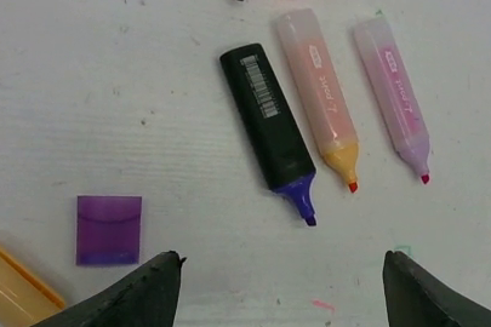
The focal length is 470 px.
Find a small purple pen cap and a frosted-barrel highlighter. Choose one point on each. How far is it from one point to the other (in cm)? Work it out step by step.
Small purple pen cap: at (108, 219), depth ≈ 20.2 cm
Frosted-barrel highlighter: at (375, 42), depth ≈ 27.4 cm
Gap across the image ≈ 15.7 cm
Depth gap = 27.4 - 20.2 = 7.2 cm
Distance = √(gap across the image² + depth gap²) = √(15.7² + 7.2²) = 17.3 cm
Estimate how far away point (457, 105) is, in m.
0.32
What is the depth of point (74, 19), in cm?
21.3
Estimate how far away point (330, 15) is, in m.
0.28
